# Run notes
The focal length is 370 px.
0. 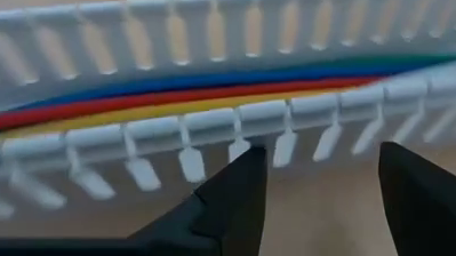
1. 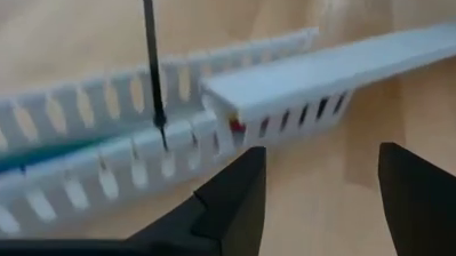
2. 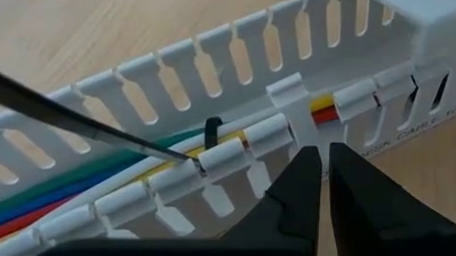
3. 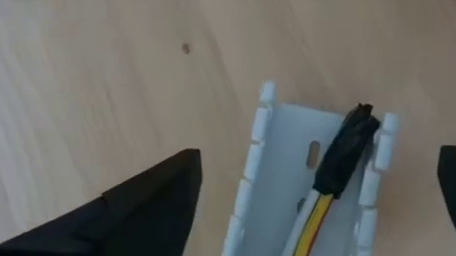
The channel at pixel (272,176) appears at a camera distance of 18 cm.
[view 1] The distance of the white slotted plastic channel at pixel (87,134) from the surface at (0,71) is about 8 cm.
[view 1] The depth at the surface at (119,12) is 31 cm.
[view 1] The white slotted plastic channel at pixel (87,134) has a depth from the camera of 23 cm.
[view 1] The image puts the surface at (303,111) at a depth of 22 cm.
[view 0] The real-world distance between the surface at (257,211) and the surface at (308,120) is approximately 3 cm.
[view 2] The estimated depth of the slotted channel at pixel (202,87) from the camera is 16 cm.
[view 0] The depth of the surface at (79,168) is 11 cm.
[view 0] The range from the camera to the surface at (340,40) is 16 cm.
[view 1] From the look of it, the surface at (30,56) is 27 cm from the camera.
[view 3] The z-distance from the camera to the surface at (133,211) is 7 cm.
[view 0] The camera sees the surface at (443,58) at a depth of 16 cm.
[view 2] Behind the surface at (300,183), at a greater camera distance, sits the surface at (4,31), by 16 cm.
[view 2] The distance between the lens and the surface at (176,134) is 17 cm.
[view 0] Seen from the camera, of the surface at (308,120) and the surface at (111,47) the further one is the surface at (111,47).
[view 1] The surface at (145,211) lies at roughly 21 cm from the camera.
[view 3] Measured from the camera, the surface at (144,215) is 7 cm away.
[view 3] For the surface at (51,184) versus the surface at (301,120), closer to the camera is the surface at (301,120).
